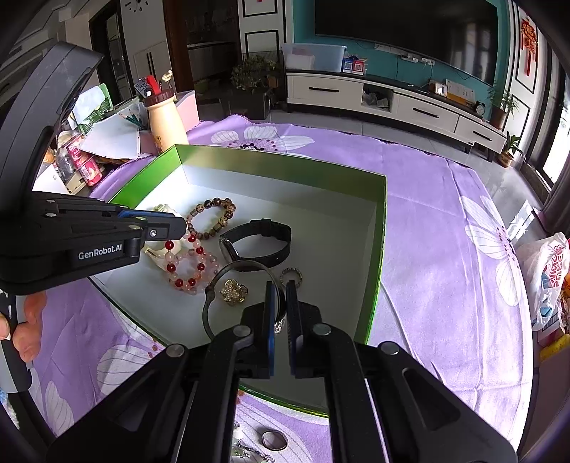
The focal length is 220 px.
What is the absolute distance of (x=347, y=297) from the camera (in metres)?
0.190

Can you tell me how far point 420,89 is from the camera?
120.1 centimetres

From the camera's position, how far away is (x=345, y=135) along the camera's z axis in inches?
16.38

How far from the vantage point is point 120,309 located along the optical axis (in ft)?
0.370

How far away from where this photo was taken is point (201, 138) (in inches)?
17.31

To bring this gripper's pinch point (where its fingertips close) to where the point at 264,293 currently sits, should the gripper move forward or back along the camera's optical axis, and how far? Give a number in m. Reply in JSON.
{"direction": "forward", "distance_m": 0.067}

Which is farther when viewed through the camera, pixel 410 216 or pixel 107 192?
pixel 107 192

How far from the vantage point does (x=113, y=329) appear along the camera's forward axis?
0.166m

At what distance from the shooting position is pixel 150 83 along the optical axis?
11.47 inches

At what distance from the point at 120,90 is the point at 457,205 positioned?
418.4 cm

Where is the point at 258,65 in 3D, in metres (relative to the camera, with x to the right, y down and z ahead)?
(-0.199, -1.392, 1.446)

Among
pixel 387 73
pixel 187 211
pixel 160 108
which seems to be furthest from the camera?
pixel 387 73

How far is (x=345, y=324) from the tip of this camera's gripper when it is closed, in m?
0.081

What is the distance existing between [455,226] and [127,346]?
0.432 meters

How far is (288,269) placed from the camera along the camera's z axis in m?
0.211

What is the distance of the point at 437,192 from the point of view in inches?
11.45

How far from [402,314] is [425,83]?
6.879ft

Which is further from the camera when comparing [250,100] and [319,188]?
[250,100]

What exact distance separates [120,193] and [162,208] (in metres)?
0.059

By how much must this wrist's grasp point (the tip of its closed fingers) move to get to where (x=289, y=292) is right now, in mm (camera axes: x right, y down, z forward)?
(3, -6, -21)

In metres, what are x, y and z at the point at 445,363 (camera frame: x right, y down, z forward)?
(0.154, 0.124, 0.134)

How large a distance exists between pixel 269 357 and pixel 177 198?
0.286 meters

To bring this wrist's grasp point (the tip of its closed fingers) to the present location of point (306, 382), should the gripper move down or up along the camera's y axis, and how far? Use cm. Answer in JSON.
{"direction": "down", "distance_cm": 8.1}

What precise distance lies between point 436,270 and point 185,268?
0.917 ft

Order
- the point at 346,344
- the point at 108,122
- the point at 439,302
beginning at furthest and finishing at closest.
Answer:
the point at 108,122 → the point at 439,302 → the point at 346,344

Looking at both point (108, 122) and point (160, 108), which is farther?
point (108, 122)

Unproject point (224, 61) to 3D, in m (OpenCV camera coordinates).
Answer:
(-0.909, -2.716, 2.640)
